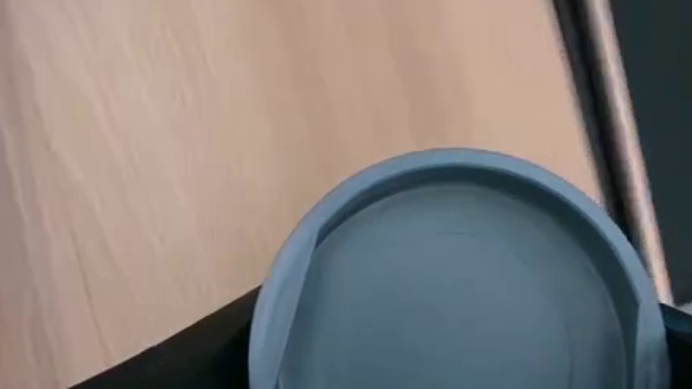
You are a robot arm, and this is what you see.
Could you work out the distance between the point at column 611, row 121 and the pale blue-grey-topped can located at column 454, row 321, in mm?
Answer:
166 millimetres
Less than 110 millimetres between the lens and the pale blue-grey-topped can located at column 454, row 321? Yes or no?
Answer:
yes
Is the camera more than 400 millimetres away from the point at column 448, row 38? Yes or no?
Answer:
no
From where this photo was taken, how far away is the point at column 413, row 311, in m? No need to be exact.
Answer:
0.09 metres
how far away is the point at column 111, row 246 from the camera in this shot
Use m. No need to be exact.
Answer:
0.18 metres
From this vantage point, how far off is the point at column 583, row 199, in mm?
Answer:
82 millimetres
